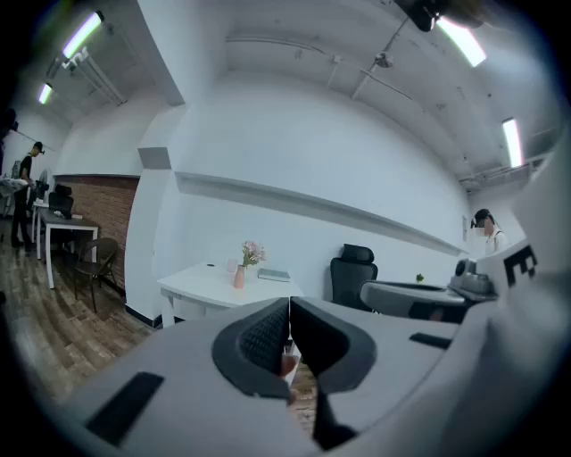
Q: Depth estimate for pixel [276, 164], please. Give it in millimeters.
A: 1072 millimeters
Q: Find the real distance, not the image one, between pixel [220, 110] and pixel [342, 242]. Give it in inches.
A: 72.7 inches
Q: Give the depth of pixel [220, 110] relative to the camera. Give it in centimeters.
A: 104.3 centimeters
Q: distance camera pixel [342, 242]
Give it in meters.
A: 1.267 meters
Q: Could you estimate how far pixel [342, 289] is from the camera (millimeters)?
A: 1078 millimeters
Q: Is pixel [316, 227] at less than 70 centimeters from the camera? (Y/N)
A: N
